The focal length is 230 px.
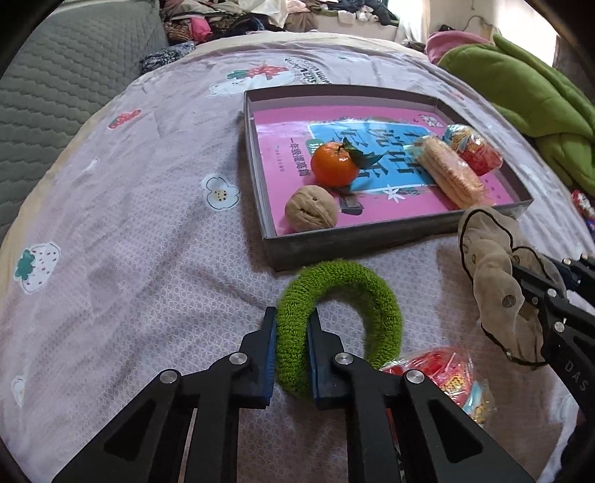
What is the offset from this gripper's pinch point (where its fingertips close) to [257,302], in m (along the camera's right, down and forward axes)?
(-0.020, -0.007, -0.002)

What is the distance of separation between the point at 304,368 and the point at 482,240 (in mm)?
128

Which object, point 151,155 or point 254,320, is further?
point 151,155

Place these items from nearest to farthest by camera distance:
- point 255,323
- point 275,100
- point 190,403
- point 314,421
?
1. point 190,403
2. point 314,421
3. point 255,323
4. point 275,100

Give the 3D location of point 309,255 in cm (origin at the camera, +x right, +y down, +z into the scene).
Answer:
(0.9, 0.1, 13.6)

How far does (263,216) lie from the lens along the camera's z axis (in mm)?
133

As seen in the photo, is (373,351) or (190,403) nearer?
(190,403)

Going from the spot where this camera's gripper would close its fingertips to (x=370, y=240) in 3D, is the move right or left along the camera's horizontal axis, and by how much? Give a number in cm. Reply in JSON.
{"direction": "right", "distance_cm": 4.7}

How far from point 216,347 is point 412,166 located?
225 millimetres

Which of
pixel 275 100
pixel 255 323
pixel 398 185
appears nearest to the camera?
pixel 255 323

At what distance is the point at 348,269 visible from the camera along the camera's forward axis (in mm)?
123

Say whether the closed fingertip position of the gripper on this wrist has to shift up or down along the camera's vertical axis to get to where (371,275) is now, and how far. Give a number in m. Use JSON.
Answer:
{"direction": "up", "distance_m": 0.023}

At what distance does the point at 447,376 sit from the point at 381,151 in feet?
0.68

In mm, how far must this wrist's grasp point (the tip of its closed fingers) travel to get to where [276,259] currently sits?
34

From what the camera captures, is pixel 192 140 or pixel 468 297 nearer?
pixel 468 297

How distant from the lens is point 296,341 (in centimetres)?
10.1

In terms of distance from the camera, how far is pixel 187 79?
13.33 inches

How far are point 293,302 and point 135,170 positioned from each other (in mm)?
220

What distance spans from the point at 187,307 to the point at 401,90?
371 mm

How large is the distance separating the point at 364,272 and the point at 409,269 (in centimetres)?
4.2

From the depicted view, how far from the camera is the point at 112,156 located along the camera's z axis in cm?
21.2

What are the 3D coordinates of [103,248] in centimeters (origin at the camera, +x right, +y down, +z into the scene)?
(-15.9, -0.5, 14.2)

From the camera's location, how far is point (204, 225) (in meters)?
0.15

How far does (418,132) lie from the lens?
23.2 cm

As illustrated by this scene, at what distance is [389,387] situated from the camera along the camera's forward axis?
6.6 cm

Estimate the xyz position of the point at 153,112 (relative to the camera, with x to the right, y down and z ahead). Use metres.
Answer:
(-0.230, -0.233, 0.269)

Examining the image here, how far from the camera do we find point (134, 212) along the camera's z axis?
15.9 cm
